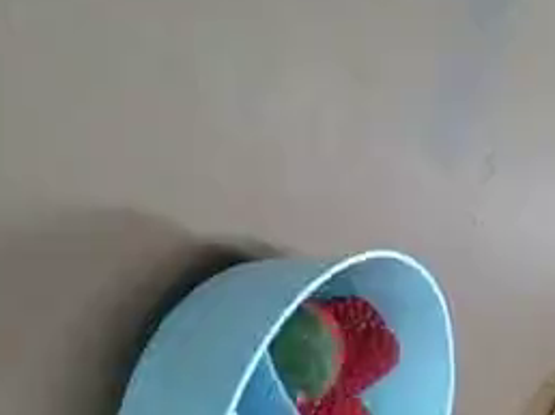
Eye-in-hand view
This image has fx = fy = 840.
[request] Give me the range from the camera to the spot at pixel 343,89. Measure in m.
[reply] 0.274 m.
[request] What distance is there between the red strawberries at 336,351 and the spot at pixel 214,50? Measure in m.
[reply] 0.089 m.
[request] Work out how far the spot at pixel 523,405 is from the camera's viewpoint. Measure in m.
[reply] 0.479 m.
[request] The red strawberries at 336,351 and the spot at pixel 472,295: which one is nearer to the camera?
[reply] The red strawberries at 336,351.
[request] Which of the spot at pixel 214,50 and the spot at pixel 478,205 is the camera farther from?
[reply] The spot at pixel 478,205.
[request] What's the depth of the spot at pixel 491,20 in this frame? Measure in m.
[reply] 0.339 m.
